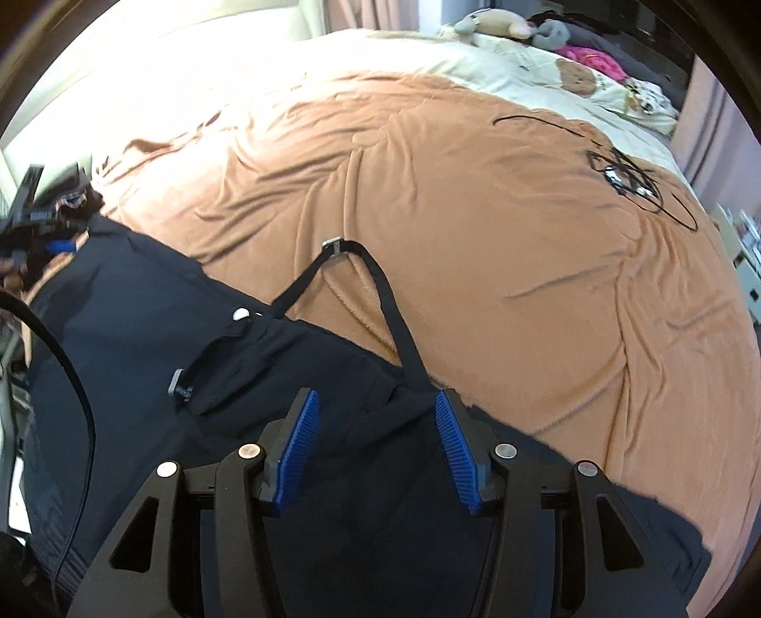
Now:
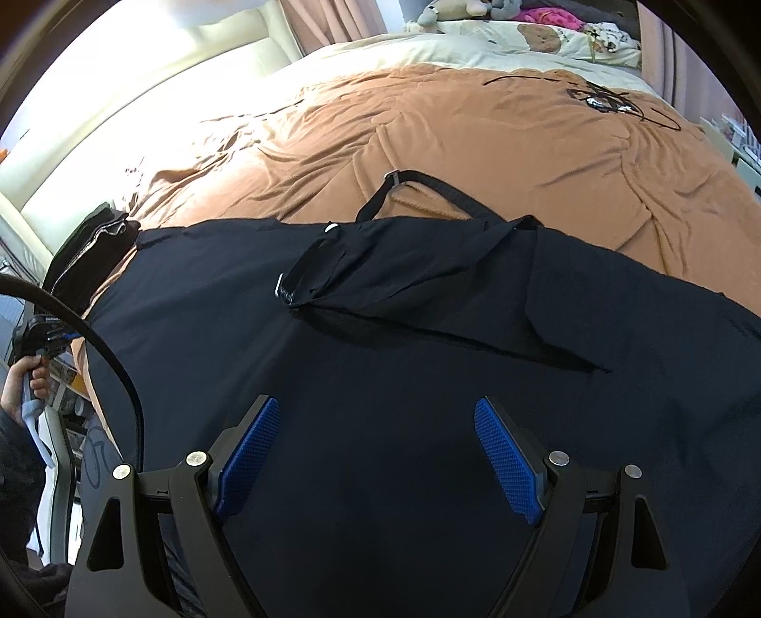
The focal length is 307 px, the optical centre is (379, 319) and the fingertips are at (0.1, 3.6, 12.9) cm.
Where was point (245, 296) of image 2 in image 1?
[149, 367]
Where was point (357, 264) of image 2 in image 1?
[248, 388]
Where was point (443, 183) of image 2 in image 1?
[384, 279]
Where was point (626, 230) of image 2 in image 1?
[586, 387]
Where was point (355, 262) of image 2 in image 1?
[246, 385]
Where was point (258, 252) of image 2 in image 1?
[174, 309]
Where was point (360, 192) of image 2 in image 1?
[293, 255]
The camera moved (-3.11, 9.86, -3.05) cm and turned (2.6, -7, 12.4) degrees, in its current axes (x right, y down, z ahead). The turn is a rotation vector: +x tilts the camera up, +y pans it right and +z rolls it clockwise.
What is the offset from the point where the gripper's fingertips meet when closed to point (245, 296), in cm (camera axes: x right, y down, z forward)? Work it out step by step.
In image 1: (149, 367)
Lens distortion: too large to triangulate
Depth by eye ≈ 23.6 cm
Right of the camera ≈ -11.1 cm
Down from the camera ≈ -1.9 cm
From the fingertips = (right, down, depth) - fingertips = (-11.1, -1.9, 23.6) - (0.1, 3.6, 12.9) = (-11.2, -5.5, 10.7) cm
Would closing now pinch that exact spot? no
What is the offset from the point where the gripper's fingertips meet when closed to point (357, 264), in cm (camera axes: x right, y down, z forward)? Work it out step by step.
In image 1: (248, 388)
Lens distortion: small
Corrected for the turn = (248, 388) rotated by (-2.6, 7, -12.4) degrees = (307, 422)
Parallax in y = 422 - 264 = 158 px
Pixels from centre = 422 - 319 = 103 px
Depth = (focal length * move down - pixels from centre * move ahead) / parallax = (307 * 9.86 - 103 * (-3.05)) / 158 = (3027.02 - (-314.15)) / 158 = 3341.17 / 158 = 21.1 cm
Right of the camera = (x - centre x) * depth / focal length = (357 - 379) * 21.1 / 307 = -1.5 cm
Down from the camera = (y - centre y) * depth / focal length = (264 - 319) * 21.1 / 307 = -3.8 cm
From the fingertips = (right, down, depth) - fingertips = (-1.5, -3.8, 21.1) - (0.1, 3.6, 12.9) = (-1.6, -7.4, 8.2) cm
Would closing now pinch that exact spot? no
